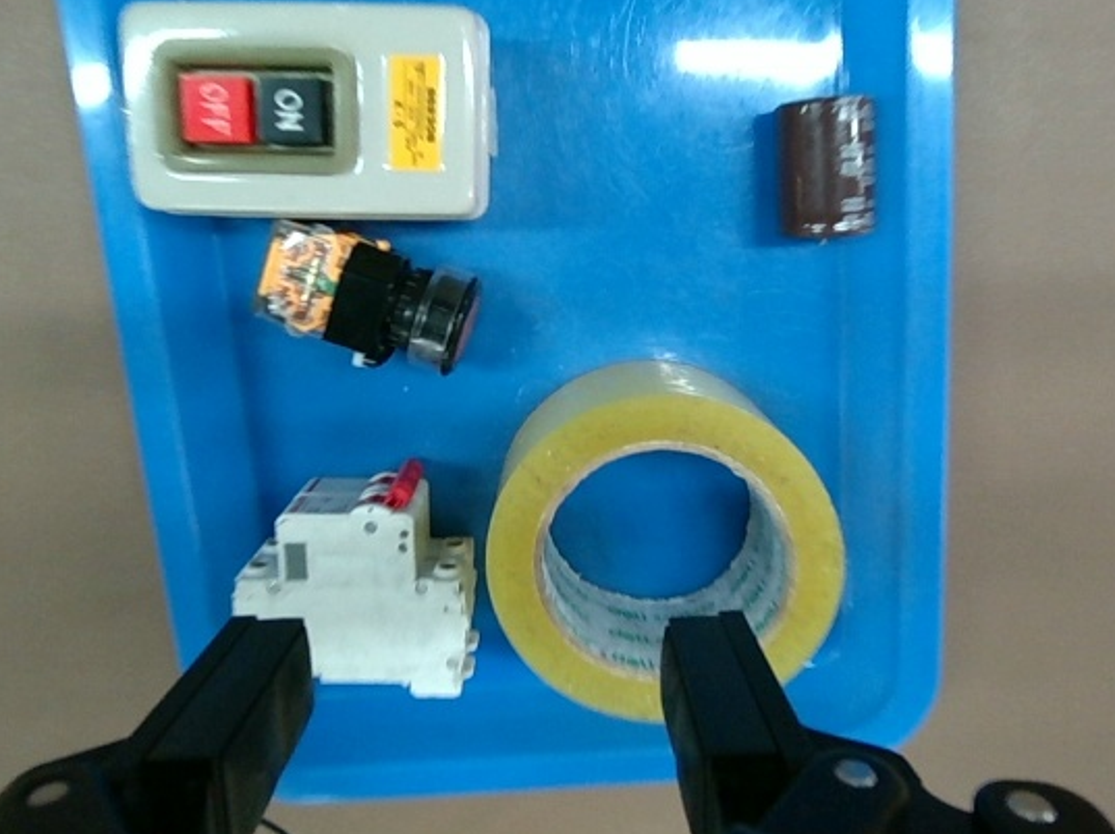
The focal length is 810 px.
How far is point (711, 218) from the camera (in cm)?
27.7
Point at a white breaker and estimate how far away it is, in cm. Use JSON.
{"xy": [362, 584], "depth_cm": 26.6}
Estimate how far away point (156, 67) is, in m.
0.216
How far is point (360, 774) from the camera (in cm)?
28.7
